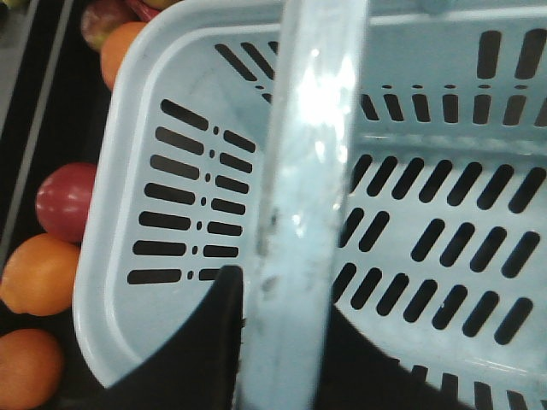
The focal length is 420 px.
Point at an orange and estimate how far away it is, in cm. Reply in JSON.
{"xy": [37, 285], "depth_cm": 46.8}
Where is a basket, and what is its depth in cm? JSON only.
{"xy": [439, 277], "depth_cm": 28.1}
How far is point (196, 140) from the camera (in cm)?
26.2
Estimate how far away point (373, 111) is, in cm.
27.6
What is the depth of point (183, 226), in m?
0.26
